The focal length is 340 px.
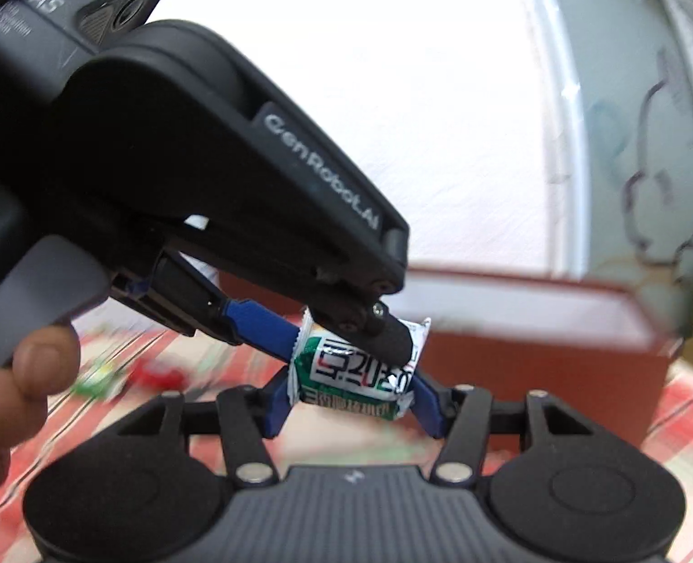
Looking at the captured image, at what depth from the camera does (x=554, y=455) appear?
0.171 ft

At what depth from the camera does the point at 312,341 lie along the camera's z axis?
127mm

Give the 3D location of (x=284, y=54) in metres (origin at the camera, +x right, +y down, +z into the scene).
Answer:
(-0.120, -0.433, 0.527)

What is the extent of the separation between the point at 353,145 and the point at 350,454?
508mm

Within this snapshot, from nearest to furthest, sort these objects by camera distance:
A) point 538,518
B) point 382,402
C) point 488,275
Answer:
point 538,518, point 382,402, point 488,275

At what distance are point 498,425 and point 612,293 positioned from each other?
0.319 metres

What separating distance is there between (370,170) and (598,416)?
526 millimetres

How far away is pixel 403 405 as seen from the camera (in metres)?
0.117

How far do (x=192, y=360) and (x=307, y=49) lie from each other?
57.7 centimetres

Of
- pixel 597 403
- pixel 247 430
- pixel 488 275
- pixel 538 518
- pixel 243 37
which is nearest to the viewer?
pixel 538 518

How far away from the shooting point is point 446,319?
15.97 inches

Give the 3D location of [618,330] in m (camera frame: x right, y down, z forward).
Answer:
(0.275, 0.047, 0.257)

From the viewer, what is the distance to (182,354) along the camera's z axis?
17.13 inches

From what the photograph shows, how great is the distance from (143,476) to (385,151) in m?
0.611

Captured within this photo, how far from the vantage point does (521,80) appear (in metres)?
0.577

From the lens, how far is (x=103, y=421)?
26.4cm

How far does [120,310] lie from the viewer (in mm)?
555

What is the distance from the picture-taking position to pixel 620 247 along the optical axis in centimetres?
65.1

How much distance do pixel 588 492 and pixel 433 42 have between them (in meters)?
0.747

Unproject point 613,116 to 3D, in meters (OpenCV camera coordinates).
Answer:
(0.682, -0.436, 0.583)

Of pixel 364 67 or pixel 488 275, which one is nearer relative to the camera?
pixel 488 275

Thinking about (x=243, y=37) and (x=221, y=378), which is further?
(x=243, y=37)

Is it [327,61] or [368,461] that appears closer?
[368,461]
